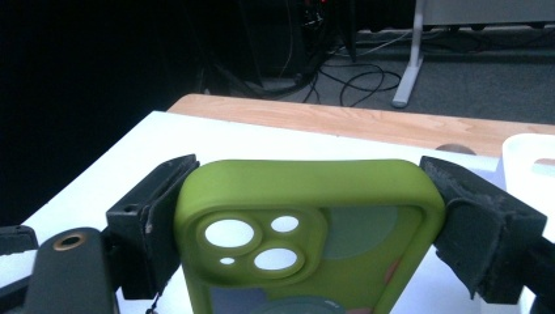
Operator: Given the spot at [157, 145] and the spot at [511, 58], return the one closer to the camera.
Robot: The spot at [157, 145]
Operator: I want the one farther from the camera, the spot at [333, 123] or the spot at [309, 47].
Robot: The spot at [309, 47]
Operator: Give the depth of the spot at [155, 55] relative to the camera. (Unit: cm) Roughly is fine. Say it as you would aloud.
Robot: One hundred thirty-six centimetres
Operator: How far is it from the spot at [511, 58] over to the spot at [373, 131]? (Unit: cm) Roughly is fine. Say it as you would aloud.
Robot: One hundred sixty centimetres
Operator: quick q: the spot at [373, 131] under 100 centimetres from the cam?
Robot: Yes
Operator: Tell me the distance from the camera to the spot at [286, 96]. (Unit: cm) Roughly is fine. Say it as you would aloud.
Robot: One hundred seventy-two centimetres
